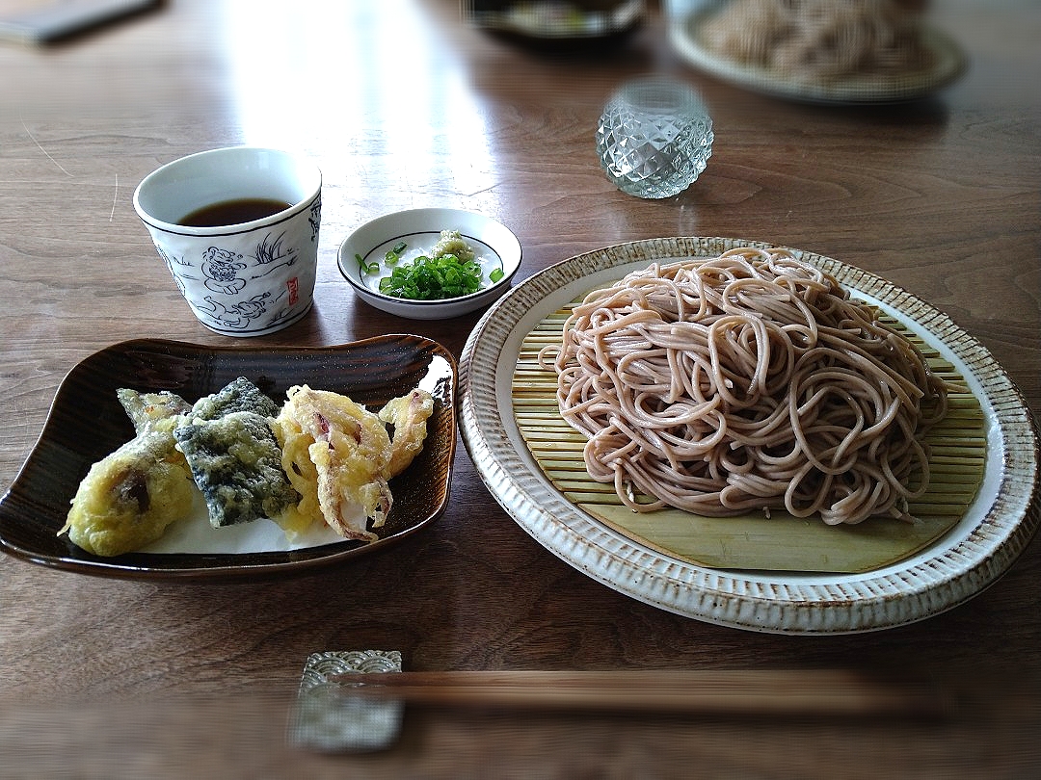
Operator: please estimate depth for the ceramic cup
No need to be exact.
Robot: 41 cm.
Operator: Could you tell me how far apart the ceramic cup at (239,238) and the small white dish at (420,244) really are? No need to be exact.
Robot: 12 cm.
Operator: Depth reading at the bamboo draining mat? No need to be exact.
Robot: 35 cm.
Operator: Checking: how far is the pile of buckwheat noodle at (745,391) from my camera right now? No need to be exact.
Robot: 37 cm.
Operator: dist the bamboo draining mat at (755,528) to the pile of buckwheat noodle at (745,391)? No need to be exact.
Robot: 6 cm.
Operator: Find the distance between the point at (988,291) and the point at (784,157). No need to be exact.
Robot: 17 cm.
Operator: Is the small white dish more distant from the camera than 78 cm? (Y/N)
Robot: N.
